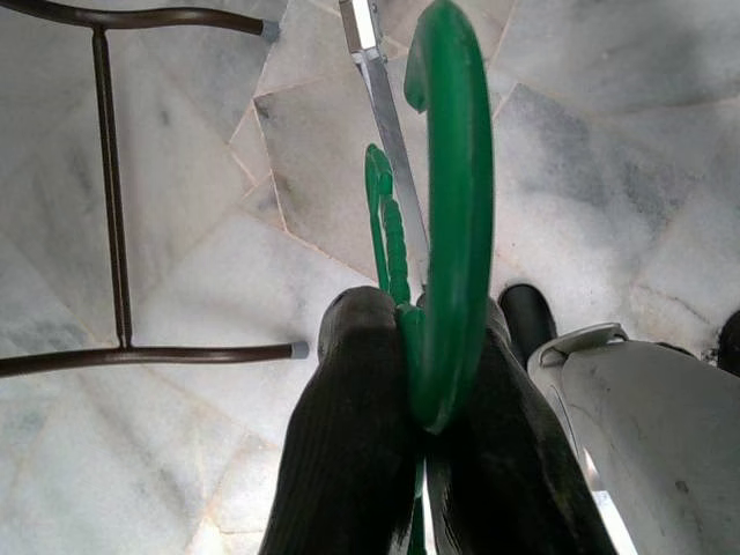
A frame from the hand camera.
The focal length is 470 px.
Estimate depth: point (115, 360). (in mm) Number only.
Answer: 554
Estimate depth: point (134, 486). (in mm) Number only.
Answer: 698
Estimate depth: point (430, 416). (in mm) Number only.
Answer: 59
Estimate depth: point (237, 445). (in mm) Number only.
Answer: 669
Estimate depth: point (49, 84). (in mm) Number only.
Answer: 750
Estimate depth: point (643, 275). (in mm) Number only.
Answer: 578
